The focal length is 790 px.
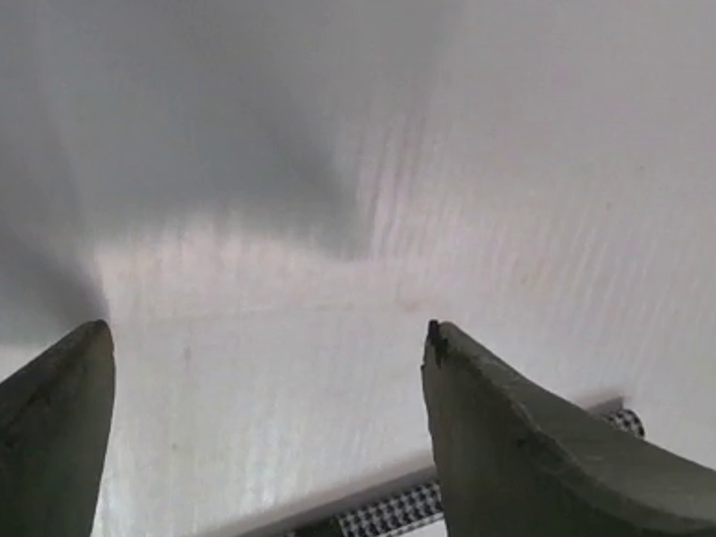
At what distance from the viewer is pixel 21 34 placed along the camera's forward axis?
0.375ft

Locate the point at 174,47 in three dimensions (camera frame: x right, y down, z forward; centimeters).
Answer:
(-3.0, -3.6, 12.4)

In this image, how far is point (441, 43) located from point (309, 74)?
0.025 metres

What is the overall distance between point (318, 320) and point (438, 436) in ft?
0.135

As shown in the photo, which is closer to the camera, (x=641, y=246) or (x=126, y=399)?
(x=126, y=399)

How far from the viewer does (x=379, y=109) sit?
0.145 meters

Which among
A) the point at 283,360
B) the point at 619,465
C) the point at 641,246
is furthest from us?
the point at 641,246

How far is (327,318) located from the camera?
0.547ft

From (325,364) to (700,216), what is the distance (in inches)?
3.69

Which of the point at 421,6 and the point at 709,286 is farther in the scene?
the point at 709,286

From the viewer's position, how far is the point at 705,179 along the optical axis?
0.186 meters

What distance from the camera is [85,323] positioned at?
0.465ft

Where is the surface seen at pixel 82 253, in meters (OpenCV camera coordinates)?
(-0.050, -0.003, 0.138)

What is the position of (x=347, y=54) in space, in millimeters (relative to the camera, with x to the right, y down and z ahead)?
(-2, -37, 137)

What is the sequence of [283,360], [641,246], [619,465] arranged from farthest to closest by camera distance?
[641,246]
[283,360]
[619,465]

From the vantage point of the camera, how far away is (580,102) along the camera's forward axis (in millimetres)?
161

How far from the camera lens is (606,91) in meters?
0.162

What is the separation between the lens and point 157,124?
130 millimetres

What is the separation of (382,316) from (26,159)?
8.1cm

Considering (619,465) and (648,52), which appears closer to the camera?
(619,465)

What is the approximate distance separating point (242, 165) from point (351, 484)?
3.71 inches

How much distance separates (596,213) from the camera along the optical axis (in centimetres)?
17.9
